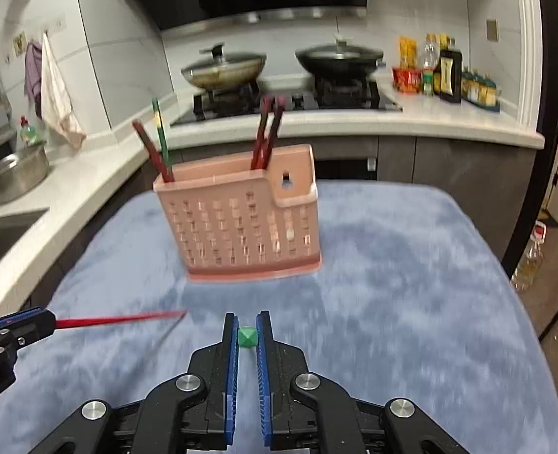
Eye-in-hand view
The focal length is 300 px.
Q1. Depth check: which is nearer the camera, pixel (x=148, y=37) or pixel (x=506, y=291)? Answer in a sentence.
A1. Pixel (x=506, y=291) is nearer the lens.

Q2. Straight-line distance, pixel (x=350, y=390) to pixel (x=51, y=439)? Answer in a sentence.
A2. The distance is about 10.4 in.

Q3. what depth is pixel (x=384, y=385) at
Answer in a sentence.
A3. Pixel (x=384, y=385) sits about 9.8 in away.

